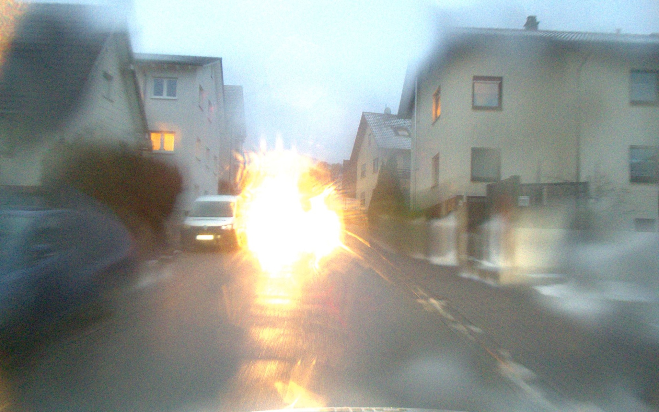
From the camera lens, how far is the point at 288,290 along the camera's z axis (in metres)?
9.87

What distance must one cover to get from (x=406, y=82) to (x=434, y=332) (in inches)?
960

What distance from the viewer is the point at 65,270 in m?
6.16

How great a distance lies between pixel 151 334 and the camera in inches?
261

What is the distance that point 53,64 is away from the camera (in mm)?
18620

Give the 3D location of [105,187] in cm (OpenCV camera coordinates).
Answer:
(-680, -43, 1643)

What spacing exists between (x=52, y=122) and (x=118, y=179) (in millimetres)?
2558

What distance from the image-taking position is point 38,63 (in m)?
18.6

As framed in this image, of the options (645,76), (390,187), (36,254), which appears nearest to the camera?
(36,254)

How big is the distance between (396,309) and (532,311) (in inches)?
76.2

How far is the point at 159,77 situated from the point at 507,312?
27484mm

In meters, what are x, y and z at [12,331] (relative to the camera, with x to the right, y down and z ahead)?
(-2.97, 1.13, 5.10)

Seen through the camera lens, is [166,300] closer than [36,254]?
No

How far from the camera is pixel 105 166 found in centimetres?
1666

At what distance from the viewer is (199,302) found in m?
8.72

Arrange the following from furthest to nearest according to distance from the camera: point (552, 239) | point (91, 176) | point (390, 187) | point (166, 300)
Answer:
1. point (390, 187)
2. point (91, 176)
3. point (552, 239)
4. point (166, 300)

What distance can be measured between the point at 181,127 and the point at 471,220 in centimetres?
1831

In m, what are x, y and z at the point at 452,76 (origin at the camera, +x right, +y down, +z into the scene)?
(4.71, -4.84, 22.24)

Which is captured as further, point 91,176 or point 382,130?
point 382,130

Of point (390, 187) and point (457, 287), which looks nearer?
point (457, 287)

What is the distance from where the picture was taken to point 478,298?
9071 mm

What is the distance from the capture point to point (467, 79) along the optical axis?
22195mm

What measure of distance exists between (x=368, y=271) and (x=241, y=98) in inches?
2119
